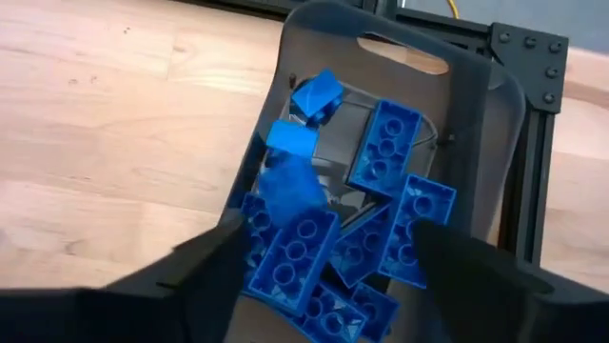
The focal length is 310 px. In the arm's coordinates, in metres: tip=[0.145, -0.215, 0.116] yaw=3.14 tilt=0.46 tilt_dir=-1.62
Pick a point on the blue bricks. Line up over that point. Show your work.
Blue bricks: at (314, 257)
Spot straight below the gripper: (320, 217)
Gap right in the image ≈ -0.004 m
Gap up in the image ≈ -0.024 m
Image right, in the arm's axes = (cos(yaw), sin(yaw)) = (cos(3.14), sin(3.14)) = (-1.000, 0.002)
Image up, in the arm's axes = (-sin(yaw), cos(yaw)) = (-0.002, -1.000)
Move = gap right × image right + gap up × image up = -0.004 × (-1.000, 0.002) + (-0.024) × (-0.002, -1.000) = (0.004, 0.024) m
Goal = tip + move = (0.145, -0.215) + (0.004, 0.024) = (0.149, -0.191) m
Length of the move = √(0.004² + 0.024²) = 0.024 m
Lined up before the move (within 0.02 m)? 0.024 ≥ 0.02, so no
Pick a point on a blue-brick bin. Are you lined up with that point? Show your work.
Blue-brick bin: at (495, 113)
Spot straight below the gripper: (320, 217)
Gap right in the image ≈ 0.118 m
Gap up in the image ≈ 0.067 m
Image right, in the arm's axes = (cos(yaw), sin(yaw)) = (cos(3.14), sin(3.14)) = (-1.000, 0.002)
Image up, in the arm's axes = (-sin(yaw), cos(yaw)) = (-0.002, -1.000)
Move = gap right × image right + gap up × image up = 0.118 × (-1.000, 0.002) + 0.067 × (-0.002, -1.000) = (-0.118, -0.067) m
Goal = tip + move = (0.145, -0.215) + (-0.118, -0.067) = (0.027, -0.282) m
Length of the move = √((-0.118)² + (-0.067)²) = 0.136 m
Lined up (within 0.02 m)? 0.136 ≥ 0.02, so no
